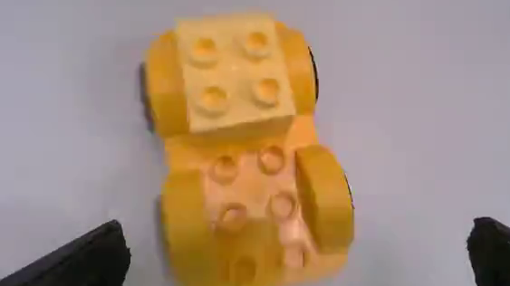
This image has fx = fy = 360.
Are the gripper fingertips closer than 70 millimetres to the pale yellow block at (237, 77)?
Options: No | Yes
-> Yes
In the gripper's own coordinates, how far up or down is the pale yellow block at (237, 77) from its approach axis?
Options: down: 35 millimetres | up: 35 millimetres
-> up: 35 millimetres
